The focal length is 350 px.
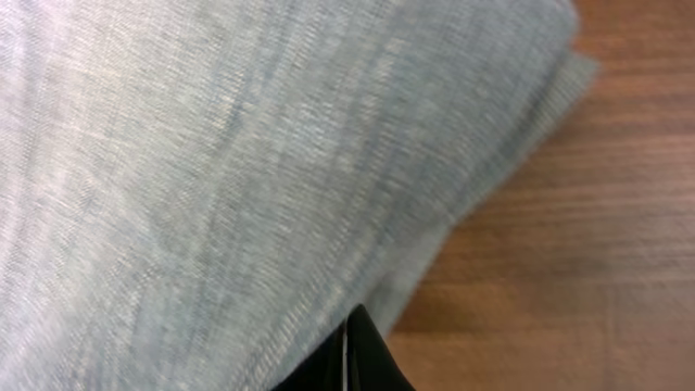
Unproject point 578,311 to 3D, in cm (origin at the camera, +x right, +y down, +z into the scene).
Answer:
(7.6, 3.8, 11.5)

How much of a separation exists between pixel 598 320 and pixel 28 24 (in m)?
0.214

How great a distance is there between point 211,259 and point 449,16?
112 mm

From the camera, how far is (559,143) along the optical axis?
115 millimetres

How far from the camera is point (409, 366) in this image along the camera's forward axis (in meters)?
0.116

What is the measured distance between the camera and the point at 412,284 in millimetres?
116

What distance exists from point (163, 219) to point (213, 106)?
42 millimetres

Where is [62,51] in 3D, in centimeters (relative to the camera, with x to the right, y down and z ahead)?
(-9.7, -4.9, 11.8)

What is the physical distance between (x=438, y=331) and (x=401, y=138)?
6.5 centimetres

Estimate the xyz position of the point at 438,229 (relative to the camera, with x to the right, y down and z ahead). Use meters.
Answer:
(0.029, 0.011, 0.116)

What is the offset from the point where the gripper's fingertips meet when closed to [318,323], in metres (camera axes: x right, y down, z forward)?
(-0.009, 0.008, 0.021)

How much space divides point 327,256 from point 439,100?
6.3 cm

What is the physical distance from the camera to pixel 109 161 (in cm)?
11.9

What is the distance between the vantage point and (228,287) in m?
0.119

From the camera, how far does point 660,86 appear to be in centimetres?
11.4

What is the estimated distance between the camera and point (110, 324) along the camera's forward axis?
121 millimetres

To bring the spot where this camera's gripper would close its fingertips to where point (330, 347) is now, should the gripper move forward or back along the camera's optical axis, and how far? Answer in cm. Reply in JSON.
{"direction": "back", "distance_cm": 2.6}

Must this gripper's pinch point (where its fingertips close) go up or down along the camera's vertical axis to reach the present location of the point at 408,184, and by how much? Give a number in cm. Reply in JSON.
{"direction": "up", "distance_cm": 3.8}

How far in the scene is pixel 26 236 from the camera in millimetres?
119

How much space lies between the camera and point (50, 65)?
11.8cm

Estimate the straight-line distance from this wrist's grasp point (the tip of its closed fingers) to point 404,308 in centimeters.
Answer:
2.9

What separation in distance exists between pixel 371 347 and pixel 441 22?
10.0cm
